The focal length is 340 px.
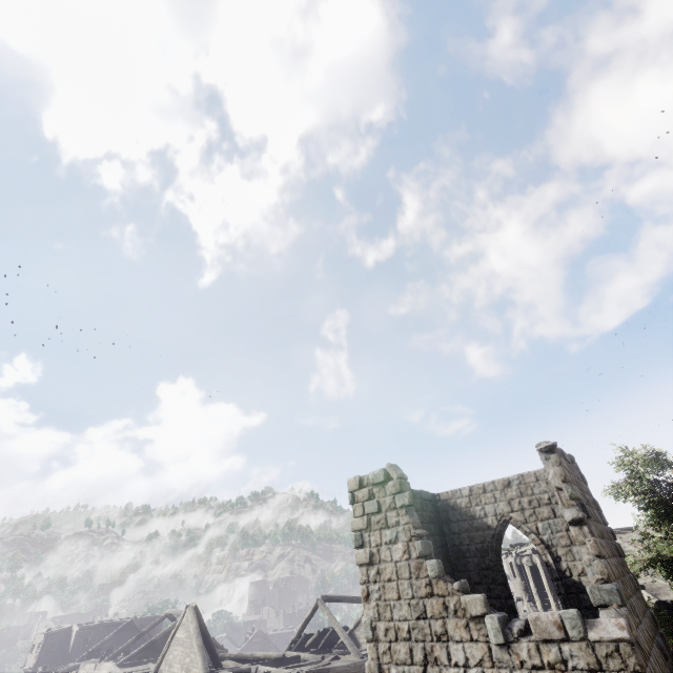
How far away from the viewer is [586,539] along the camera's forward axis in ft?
25.8

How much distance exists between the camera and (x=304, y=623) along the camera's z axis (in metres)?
24.5

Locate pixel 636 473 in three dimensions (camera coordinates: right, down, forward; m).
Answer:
(11.13, 5.09, 12.48)

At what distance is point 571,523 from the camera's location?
837 centimetres

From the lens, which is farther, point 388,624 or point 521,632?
point 388,624

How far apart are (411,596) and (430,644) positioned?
0.95 meters

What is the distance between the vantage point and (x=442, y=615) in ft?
26.6

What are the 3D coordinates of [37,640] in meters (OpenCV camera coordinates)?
(-33.23, 33.81, 37.38)

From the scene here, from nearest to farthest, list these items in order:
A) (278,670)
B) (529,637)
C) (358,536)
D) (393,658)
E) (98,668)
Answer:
(529,637) → (393,658) → (358,536) → (278,670) → (98,668)

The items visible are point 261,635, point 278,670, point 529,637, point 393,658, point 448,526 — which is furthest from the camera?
point 261,635

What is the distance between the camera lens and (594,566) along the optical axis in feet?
24.2

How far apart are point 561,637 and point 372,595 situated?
178 inches

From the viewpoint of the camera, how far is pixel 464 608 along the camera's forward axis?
781 cm

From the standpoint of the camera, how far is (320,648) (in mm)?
26234

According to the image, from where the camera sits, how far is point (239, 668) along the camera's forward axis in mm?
19719

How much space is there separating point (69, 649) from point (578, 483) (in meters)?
52.2

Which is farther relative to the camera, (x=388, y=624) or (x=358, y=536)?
(x=358, y=536)

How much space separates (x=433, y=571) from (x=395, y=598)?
1.38 metres

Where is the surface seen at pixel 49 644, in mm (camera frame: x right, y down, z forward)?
(-30709, 32963, 36062)

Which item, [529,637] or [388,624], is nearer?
[529,637]

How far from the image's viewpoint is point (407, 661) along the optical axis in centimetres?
817

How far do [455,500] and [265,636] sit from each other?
56583mm

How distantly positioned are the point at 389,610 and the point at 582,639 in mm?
4349
